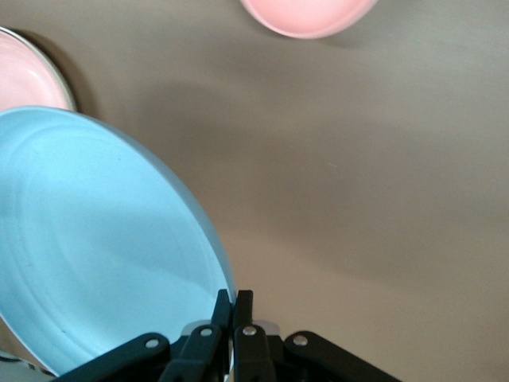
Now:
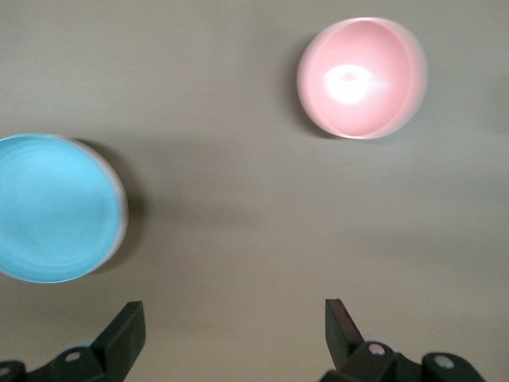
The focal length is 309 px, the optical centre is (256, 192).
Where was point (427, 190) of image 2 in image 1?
[403, 111]
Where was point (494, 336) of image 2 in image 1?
[463, 292]
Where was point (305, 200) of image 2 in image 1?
[251, 112]
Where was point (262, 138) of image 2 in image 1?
[200, 32]
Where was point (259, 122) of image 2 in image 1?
[196, 11]
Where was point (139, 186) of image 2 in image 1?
[85, 85]
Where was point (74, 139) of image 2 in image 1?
[17, 28]
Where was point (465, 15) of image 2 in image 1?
out of view
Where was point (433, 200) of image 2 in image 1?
[411, 124]
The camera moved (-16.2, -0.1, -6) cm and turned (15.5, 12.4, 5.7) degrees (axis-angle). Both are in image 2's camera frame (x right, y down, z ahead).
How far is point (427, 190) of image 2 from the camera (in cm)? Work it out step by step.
Same point in image 1: (403, 111)
Lens distortion: small
Corrected for the turn = (403, 111) rotated by (-15.5, -12.4, -5.7) degrees = (320, 190)
Parallax in x = 320 - 427 = -107 px
Pixels from centre = 320 - 256 = 64 px
Depth = (focal length * move right - pixels from centre * move ahead) / parallax = (309 * (-16.2) - 64 * (-6)) / (-107) = (-5005.8 - (-384)) / (-107) = -4621.8 / (-107) = 43.2 cm
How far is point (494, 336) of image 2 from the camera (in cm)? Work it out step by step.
Same point in image 1: (463, 292)
Lens distortion: small
Corrected for the turn = (463, 292) rotated by (-15.5, -12.4, -5.7) degrees = (407, 357)
Parallax in x = 407 - 494 = -87 px
Pixels from centre = 407 - 256 = 151 px
Depth = (focal length * move right - pixels from centre * move ahead) / parallax = (309 * (-16.2) - 151 * (-6)) / (-87) = (-5005.8 - (-906)) / (-87) = -4099.8 / (-87) = 47.1 cm
